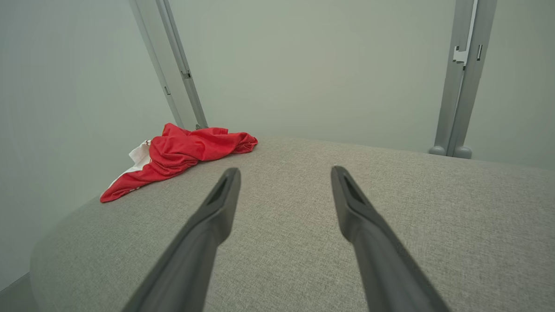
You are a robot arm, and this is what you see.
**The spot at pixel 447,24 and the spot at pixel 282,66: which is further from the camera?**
the spot at pixel 282,66

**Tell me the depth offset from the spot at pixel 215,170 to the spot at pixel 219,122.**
56.6 cm

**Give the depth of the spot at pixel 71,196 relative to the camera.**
64.0 cm

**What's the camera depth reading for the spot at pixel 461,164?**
33.2 cm

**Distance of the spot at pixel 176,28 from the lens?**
83.8 cm

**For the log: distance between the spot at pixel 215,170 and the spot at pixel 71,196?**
54.3 cm

